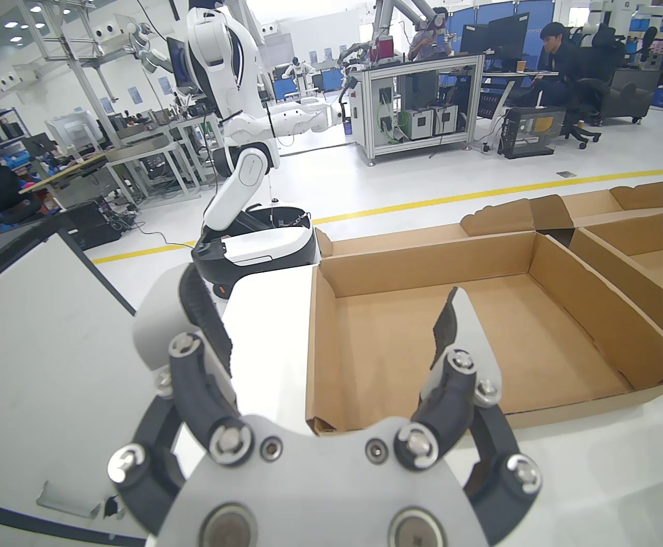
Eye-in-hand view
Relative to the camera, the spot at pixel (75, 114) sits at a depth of 2.83 m.
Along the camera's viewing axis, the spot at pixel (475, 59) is 2.28 m out.
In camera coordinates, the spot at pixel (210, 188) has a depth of 3.15 m.
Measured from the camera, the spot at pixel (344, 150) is 3.34 m away.
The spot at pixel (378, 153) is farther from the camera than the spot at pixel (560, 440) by 2.62 m.
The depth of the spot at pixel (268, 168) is 1.25 m.
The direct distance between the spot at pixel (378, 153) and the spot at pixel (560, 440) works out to 3.09 m.
